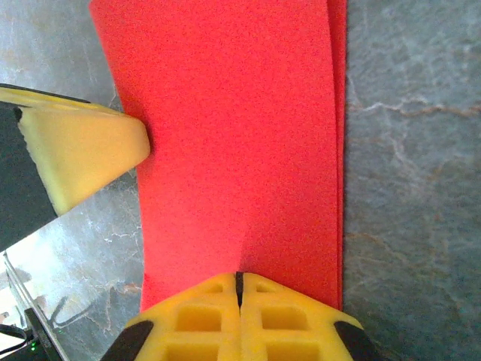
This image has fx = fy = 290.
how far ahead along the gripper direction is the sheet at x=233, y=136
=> Around 0.4 inches to go.
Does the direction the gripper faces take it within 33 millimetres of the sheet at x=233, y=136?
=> no
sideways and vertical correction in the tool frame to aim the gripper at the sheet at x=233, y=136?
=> Move 0.1 inches to the left and 1.8 inches up.
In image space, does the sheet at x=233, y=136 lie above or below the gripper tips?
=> In the image, the sheet at x=233, y=136 is above the gripper tips.
